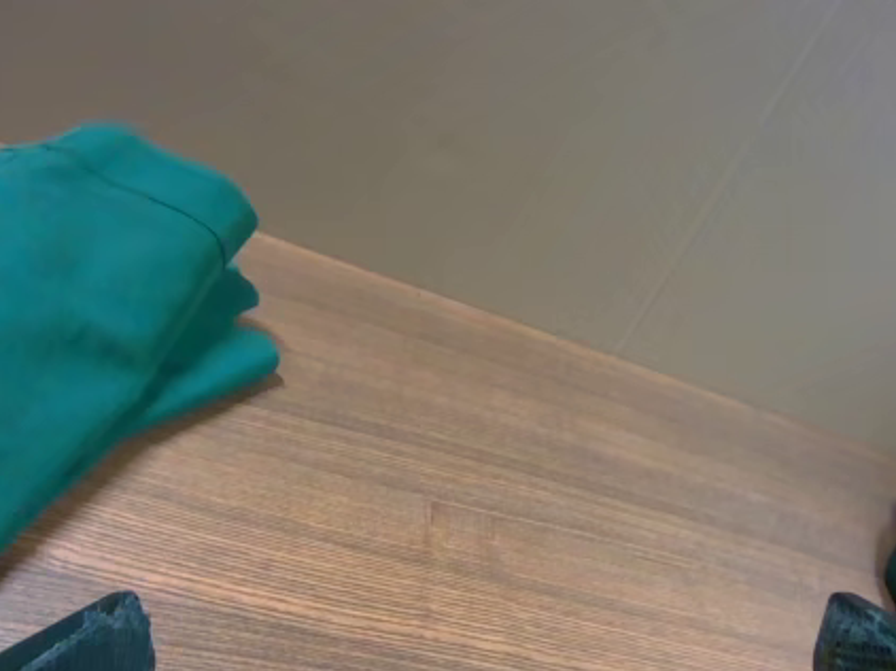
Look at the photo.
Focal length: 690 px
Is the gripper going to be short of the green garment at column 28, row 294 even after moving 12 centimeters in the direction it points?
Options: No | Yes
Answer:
Yes
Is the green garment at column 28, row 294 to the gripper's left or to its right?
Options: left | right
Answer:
left
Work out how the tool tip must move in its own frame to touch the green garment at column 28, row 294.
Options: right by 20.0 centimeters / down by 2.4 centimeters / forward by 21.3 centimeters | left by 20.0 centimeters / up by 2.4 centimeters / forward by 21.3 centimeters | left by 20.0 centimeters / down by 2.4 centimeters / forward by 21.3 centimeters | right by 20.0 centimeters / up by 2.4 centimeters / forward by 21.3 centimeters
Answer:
left by 20.0 centimeters / down by 2.4 centimeters / forward by 21.3 centimeters
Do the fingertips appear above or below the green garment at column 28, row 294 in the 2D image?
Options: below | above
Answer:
below
